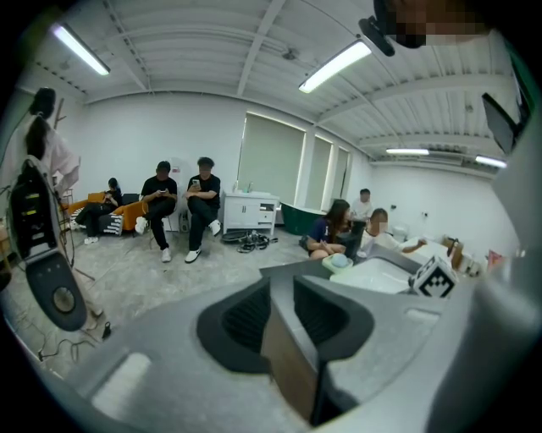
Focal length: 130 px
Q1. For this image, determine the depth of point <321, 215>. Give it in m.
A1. 2.622 m

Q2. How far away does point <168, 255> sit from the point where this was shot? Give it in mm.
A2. 1217 mm

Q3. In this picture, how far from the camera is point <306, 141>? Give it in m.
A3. 2.813 m

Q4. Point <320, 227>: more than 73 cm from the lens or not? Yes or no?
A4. Yes

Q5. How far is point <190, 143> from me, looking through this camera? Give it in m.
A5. 1.885 m

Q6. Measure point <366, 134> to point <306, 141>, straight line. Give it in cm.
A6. 170.2 cm

